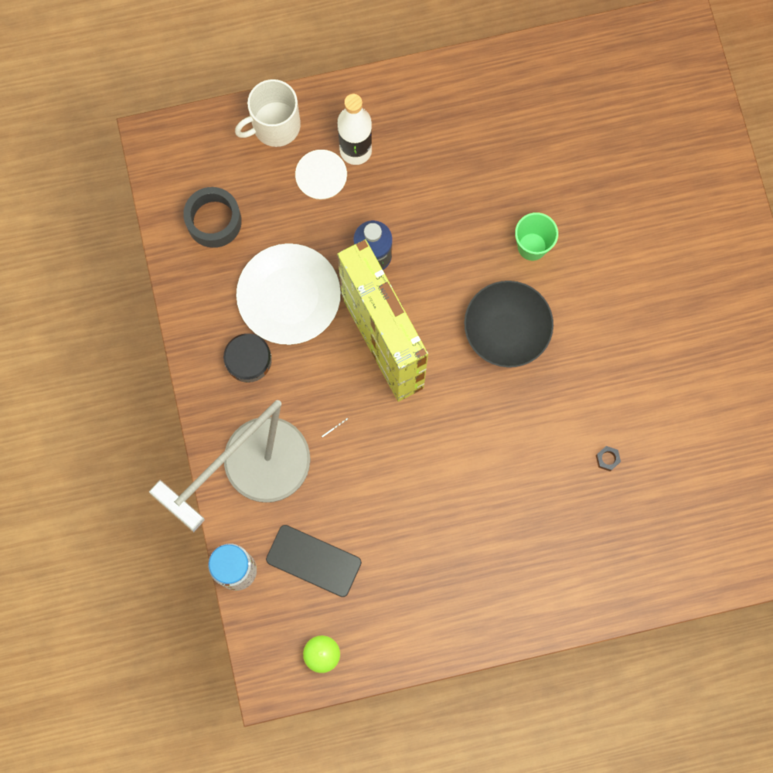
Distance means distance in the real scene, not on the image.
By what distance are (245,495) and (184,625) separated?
0.84 m

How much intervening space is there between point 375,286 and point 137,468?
1.22m

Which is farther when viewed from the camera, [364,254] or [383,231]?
[383,231]

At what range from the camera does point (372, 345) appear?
8.600 feet

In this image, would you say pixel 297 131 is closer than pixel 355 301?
No

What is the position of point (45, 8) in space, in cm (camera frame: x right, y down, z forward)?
(-84.0, -93.4, 368.1)

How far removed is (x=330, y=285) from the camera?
2.72m

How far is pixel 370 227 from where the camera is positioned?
260.8 centimetres

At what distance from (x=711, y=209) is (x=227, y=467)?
1010mm

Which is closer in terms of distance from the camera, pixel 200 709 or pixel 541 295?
pixel 541 295

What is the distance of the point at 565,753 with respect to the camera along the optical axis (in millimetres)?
3332

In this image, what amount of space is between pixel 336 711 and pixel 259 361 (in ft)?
3.39

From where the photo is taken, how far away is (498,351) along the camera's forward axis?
106.60 inches

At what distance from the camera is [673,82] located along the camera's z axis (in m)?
2.82

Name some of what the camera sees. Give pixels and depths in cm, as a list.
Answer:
- bottle (376,240): 261.6 cm
- phone (314,560): 263.1 cm

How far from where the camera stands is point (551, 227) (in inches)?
105.89

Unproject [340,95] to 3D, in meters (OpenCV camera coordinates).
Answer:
(-0.087, -0.548, 2.810)

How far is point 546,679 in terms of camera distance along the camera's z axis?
11.036 ft
